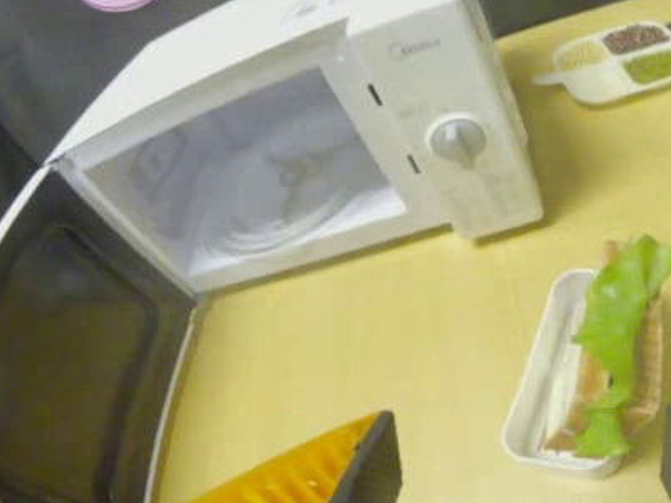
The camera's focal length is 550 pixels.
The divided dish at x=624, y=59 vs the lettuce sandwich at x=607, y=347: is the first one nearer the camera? No
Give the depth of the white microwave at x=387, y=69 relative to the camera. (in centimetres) 33.6cm
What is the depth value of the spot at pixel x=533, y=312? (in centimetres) 39.7cm
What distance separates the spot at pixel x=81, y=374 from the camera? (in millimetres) 456mm
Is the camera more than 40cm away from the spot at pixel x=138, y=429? Yes
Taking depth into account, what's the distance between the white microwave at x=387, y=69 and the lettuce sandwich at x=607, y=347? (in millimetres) 239mm
